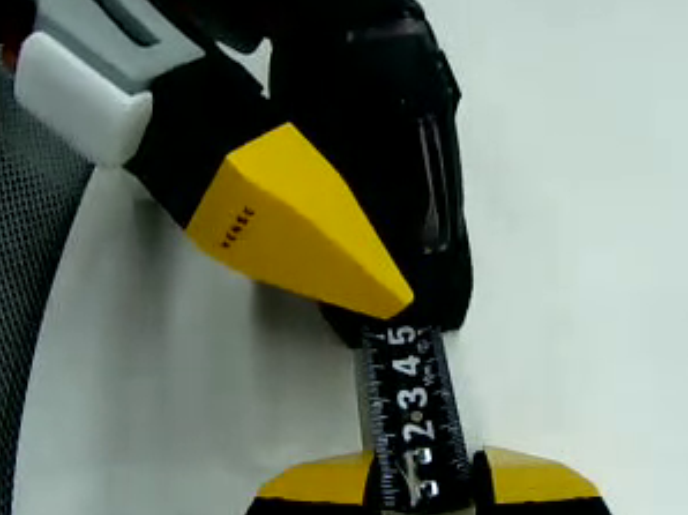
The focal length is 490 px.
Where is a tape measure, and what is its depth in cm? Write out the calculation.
Location: (412, 423)
Endpoints: (367, 426), (456, 410)
Apparent span = √((456 − 367)² + (426 − 410)²) = 90 px
Real span ≈ 2.3 cm
Distance = focal length × real span / apparent span = 490 × 2.3 / 90 = 12.5 cm
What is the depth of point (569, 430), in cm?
12.7
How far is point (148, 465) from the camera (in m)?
0.125
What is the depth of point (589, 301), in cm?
15.3
